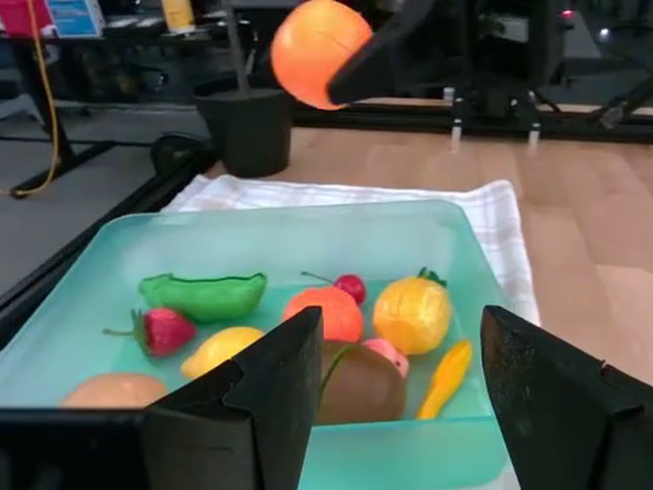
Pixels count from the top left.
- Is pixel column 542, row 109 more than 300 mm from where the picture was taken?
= yes
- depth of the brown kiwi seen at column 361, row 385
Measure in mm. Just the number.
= 218
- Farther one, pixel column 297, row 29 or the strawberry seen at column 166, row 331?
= strawberry seen at column 166, row 331
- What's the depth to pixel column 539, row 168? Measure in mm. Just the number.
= 522
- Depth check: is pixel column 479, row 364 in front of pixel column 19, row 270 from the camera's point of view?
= yes
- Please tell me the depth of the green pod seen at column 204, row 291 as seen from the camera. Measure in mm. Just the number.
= 313
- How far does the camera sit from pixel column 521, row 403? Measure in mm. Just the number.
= 79
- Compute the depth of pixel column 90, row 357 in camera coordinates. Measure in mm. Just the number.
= 287
